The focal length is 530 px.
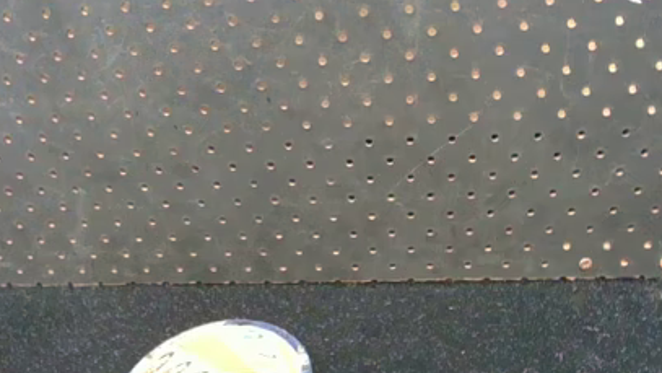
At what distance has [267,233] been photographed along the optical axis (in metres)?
0.367

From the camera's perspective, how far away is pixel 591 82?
1.003 ft

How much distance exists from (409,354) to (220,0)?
0.231 meters

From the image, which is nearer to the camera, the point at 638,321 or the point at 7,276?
the point at 638,321

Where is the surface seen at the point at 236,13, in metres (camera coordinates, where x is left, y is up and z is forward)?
(0.054, 0.098, 0.311)

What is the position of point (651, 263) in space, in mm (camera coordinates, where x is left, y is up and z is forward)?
(-210, -50, 347)

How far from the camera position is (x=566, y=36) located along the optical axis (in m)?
0.297

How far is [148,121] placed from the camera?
13.52 inches

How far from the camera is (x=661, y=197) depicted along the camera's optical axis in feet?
1.078

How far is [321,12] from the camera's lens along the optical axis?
306 millimetres

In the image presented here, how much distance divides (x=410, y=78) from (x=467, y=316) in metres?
0.152

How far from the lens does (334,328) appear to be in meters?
0.335

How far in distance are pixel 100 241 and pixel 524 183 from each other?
296 mm

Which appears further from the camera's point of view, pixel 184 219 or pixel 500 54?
pixel 184 219

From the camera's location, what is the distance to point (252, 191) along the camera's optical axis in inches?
13.98

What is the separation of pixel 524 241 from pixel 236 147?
198 mm

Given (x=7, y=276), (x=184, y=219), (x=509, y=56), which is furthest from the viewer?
(x=7, y=276)

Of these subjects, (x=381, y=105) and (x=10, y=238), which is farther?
(x=10, y=238)

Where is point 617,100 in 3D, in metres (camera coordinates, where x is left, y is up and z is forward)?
(-0.163, 0.049, 0.308)

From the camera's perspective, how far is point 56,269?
39.8cm

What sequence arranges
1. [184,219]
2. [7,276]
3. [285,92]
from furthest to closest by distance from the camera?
[7,276] → [184,219] → [285,92]

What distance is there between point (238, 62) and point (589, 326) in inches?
10.38

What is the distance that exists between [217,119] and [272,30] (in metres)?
0.066
